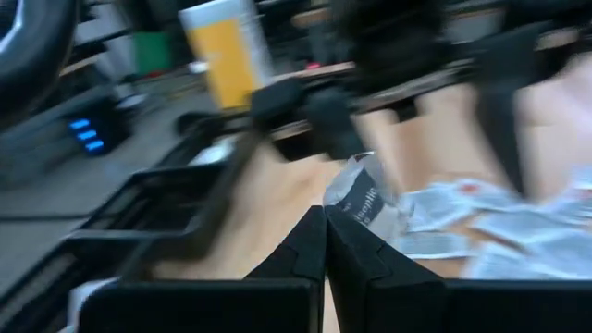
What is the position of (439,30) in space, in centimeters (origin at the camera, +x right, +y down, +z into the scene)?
(7.7, -7.5, 16.1)

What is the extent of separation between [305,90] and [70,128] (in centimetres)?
358.3

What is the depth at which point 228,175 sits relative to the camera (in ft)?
1.125

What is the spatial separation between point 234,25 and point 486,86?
1.357ft

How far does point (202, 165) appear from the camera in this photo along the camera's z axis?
1.175ft

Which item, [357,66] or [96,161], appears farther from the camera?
[96,161]

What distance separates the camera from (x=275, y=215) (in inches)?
13.39

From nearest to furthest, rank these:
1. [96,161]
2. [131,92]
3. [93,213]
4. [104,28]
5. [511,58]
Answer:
[511,58] < [93,213] < [96,161] < [104,28] < [131,92]

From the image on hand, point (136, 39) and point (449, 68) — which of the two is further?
point (136, 39)

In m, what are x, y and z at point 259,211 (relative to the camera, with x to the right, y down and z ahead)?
(-0.045, 0.050, 0.352)

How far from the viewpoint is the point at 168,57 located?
4.764 meters

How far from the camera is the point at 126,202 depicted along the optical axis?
37.6 centimetres

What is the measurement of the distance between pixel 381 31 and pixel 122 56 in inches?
197.01

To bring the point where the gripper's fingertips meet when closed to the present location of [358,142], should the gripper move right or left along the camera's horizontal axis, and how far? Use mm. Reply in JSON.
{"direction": "right", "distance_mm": 25}

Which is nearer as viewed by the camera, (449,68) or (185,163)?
(449,68)

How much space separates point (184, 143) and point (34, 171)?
355.9cm

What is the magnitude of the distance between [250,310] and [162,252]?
0.951 ft

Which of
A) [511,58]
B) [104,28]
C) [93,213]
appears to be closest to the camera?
[511,58]

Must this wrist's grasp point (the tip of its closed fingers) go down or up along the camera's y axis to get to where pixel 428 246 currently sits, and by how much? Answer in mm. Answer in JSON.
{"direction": "down", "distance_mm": 46}

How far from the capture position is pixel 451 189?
29.9cm

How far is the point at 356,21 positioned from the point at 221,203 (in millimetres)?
234

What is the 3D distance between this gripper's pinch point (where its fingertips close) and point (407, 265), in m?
0.047

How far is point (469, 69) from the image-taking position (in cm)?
16.2

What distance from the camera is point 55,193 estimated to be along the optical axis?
2610 mm

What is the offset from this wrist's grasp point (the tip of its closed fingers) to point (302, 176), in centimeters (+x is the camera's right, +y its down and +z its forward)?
(-0.5, -1.0, 28.1)

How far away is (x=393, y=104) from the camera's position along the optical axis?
191mm

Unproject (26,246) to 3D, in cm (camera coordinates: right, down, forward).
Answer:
(-185.7, 52.9, 202.5)
